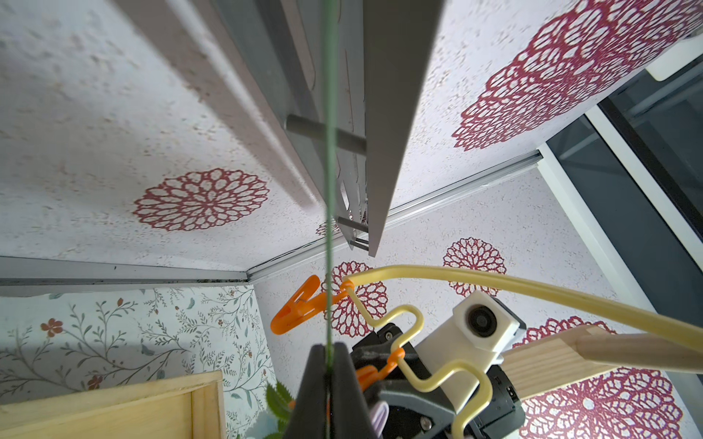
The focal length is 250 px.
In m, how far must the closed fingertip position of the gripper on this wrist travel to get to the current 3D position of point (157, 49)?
0.190

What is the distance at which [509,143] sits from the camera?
0.569 meters

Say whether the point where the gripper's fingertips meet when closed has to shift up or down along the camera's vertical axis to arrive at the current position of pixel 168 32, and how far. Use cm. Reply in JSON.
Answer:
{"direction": "up", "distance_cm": 15.2}

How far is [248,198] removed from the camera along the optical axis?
1.208 feet

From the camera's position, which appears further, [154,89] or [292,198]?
[292,198]

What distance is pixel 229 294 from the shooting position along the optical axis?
59.2cm

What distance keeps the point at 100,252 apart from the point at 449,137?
55.1 centimetres

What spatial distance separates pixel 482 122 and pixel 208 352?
618mm

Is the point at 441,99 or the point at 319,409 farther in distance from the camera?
the point at 441,99

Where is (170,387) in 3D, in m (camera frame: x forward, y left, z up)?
(0.323, 0.215, -0.210)

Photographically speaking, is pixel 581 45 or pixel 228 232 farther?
pixel 228 232

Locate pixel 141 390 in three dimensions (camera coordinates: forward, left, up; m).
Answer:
(0.285, 0.224, -0.190)

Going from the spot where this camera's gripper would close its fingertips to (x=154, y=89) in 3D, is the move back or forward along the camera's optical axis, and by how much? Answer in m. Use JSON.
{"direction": "forward", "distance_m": 0.075}

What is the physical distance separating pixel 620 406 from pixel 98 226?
1.082 m

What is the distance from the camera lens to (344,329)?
73.2 centimetres

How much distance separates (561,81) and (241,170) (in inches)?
19.33

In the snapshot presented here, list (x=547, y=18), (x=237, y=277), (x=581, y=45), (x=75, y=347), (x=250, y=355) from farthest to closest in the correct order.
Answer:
1. (x=237, y=277)
2. (x=250, y=355)
3. (x=581, y=45)
4. (x=75, y=347)
5. (x=547, y=18)

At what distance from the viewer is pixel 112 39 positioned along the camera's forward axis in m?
0.137

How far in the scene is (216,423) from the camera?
37.9cm

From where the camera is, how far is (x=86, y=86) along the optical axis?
0.154m

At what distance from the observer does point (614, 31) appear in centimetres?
30.5

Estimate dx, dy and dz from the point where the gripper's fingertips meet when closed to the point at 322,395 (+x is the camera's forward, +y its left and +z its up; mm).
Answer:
(-28, 3, 4)

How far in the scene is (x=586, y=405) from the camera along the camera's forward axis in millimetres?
593

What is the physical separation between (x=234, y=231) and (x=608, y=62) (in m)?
0.665

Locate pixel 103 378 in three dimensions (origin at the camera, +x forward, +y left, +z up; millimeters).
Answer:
(285, 269, -176)

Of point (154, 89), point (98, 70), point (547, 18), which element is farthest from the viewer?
point (547, 18)

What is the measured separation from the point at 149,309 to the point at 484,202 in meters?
0.844
